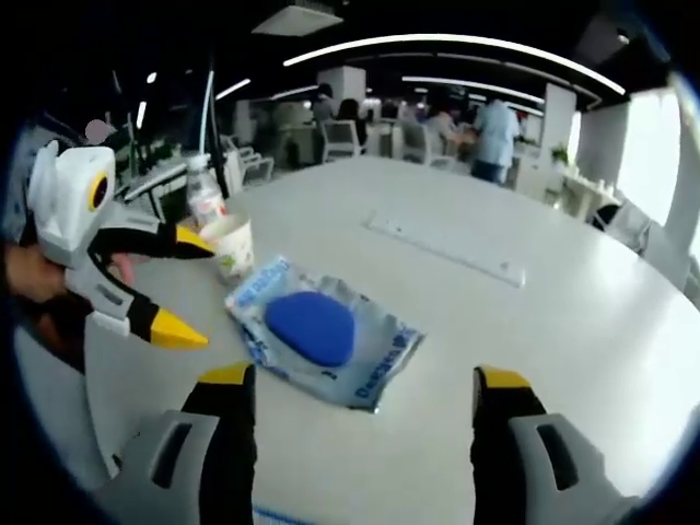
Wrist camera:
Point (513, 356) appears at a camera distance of 20.3 centimeters.
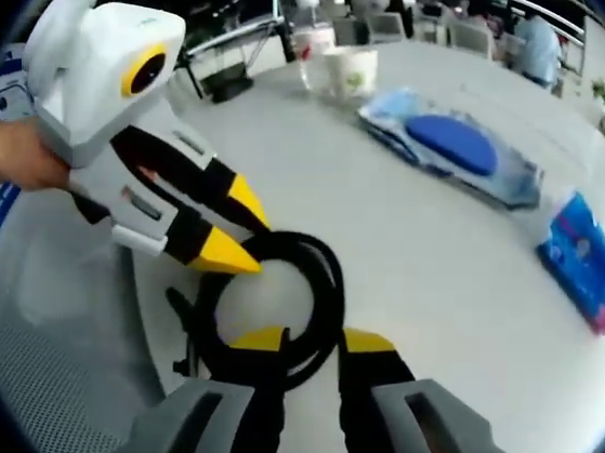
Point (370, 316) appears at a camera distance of 12.4 centimeters.
